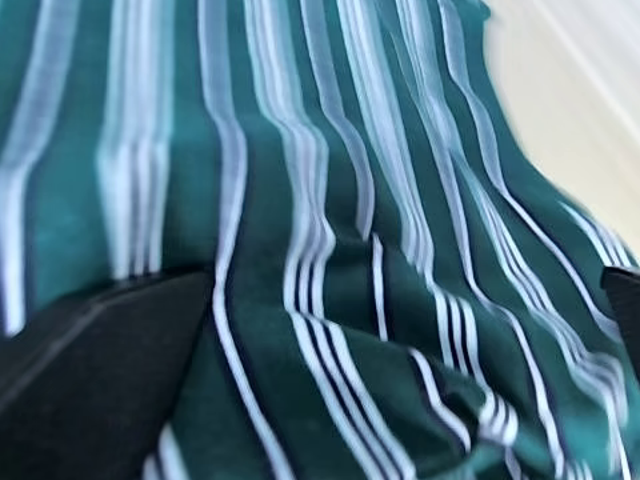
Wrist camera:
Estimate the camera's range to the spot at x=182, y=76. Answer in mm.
In camera coordinates, the spot at x=182, y=76 has a depth of 141 mm.

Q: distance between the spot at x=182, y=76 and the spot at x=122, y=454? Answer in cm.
A string stretched from the spot at x=182, y=76 to the spot at x=122, y=454 would measure 11.3 cm.

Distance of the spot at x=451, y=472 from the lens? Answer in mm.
Looking through the camera, the spot at x=451, y=472 is about 94 mm away.

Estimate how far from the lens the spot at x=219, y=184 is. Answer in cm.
From the lens, the spot at x=219, y=184 is about 11.3 cm away.

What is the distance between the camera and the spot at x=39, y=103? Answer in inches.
Looking through the camera, the spot at x=39, y=103 is about 4.6 in away.

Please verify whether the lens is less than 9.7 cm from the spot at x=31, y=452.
yes

